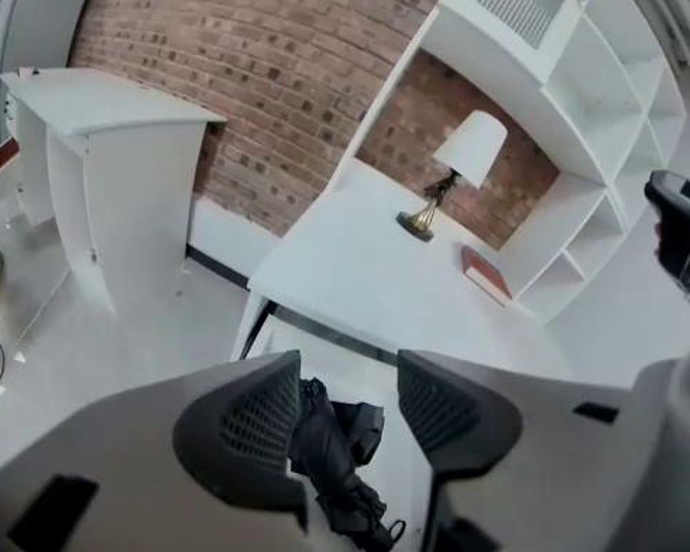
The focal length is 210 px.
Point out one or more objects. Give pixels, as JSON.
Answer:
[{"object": "umbrella", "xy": [333, 456]}]

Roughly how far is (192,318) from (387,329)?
937 mm

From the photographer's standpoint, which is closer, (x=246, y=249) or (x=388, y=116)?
(x=388, y=116)

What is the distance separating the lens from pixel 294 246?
0.998ft

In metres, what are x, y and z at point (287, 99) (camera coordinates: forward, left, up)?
(0.596, 0.216, 0.622)

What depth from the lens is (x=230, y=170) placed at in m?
0.774

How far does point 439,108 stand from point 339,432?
898 mm

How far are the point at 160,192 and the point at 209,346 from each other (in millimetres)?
632

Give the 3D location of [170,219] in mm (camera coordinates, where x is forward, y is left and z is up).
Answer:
(708, 709, 206)

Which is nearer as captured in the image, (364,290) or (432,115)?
(364,290)

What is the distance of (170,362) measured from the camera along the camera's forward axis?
2.290 feet

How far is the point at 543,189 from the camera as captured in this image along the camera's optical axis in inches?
25.36

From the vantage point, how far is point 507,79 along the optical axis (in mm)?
318

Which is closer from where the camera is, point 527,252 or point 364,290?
point 364,290

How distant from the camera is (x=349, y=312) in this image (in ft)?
0.903

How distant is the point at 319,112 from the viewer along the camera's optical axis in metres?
0.616

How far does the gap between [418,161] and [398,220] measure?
28.6 centimetres

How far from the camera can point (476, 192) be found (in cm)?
71.0
